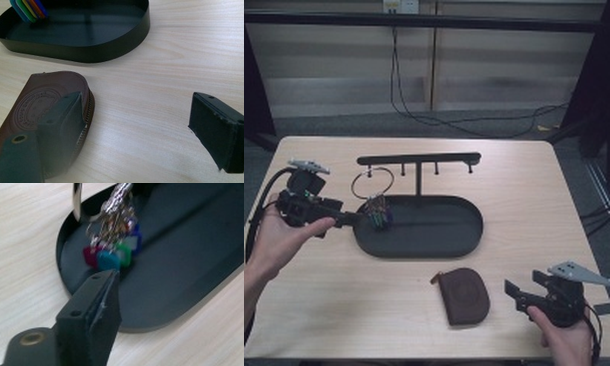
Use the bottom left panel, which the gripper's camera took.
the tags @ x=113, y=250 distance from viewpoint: 23 centimeters
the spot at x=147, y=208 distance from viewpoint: 31 centimeters
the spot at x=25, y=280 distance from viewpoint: 26 centimeters
